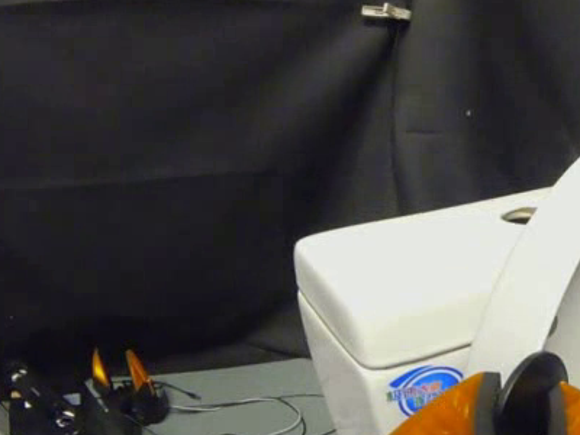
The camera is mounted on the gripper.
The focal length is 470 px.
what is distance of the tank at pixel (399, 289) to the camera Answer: 227 millimeters
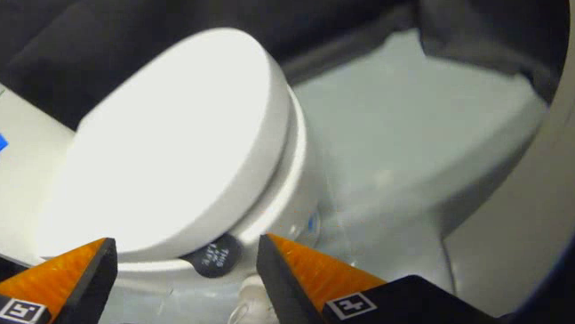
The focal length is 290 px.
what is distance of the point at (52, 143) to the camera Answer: 467 millimeters
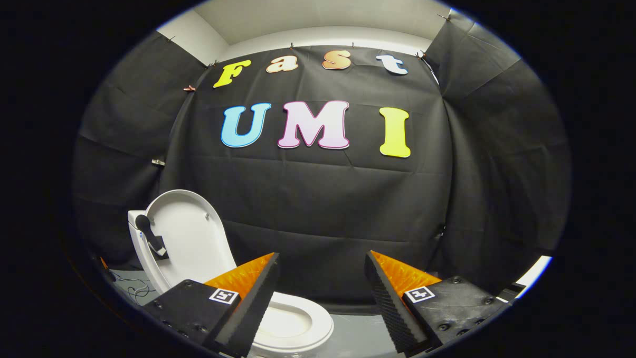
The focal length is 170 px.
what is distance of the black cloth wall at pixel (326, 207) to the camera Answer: 766 millimeters
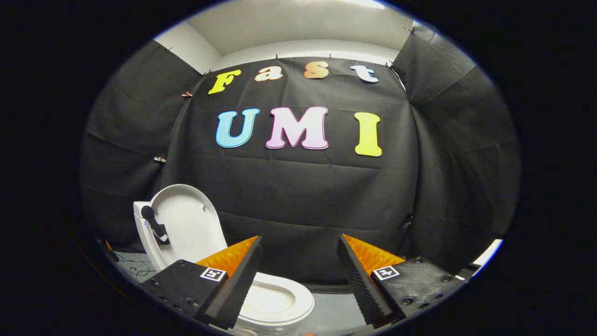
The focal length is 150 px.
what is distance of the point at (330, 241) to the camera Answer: 725 millimeters
